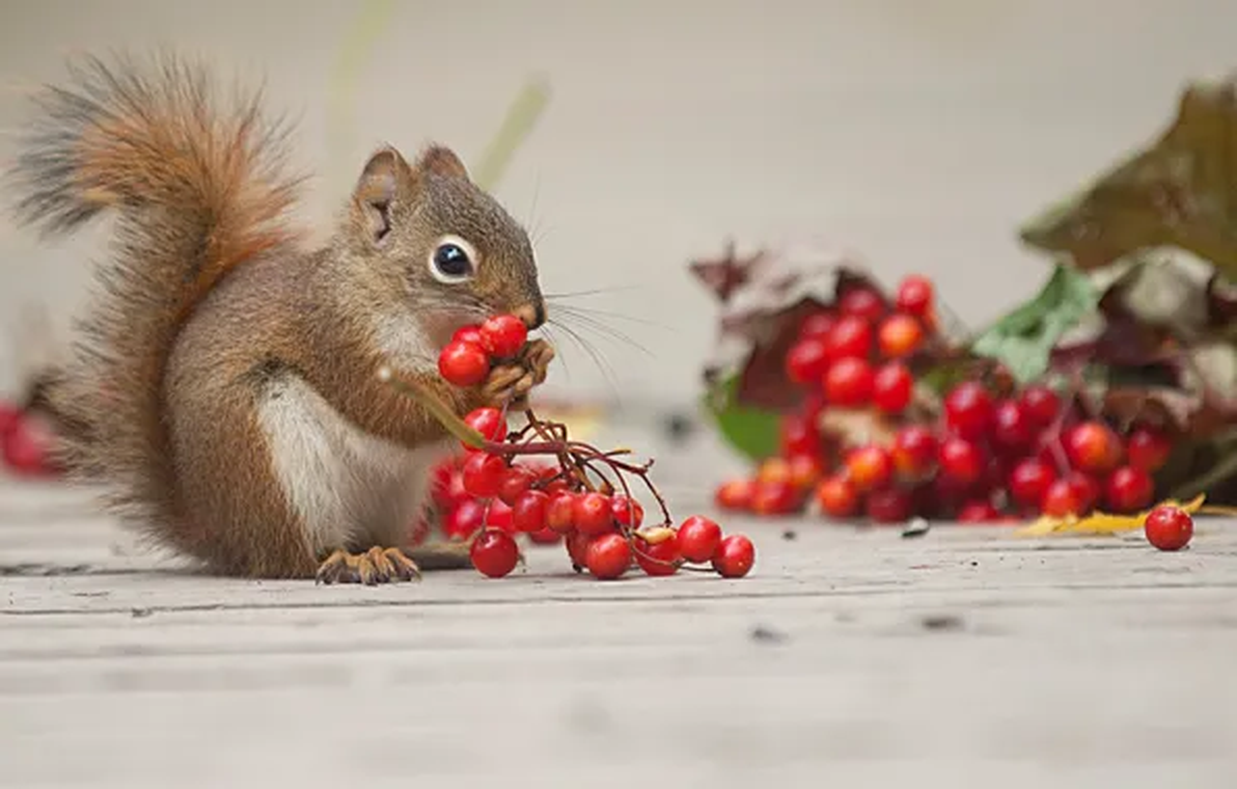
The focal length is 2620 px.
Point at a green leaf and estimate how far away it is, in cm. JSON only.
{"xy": [1038, 324], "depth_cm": 56.0}
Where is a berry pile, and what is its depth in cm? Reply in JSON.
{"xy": [937, 434], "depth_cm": 59.4}
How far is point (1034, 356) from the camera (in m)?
0.551
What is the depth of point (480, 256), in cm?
48.8
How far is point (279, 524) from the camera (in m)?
0.486
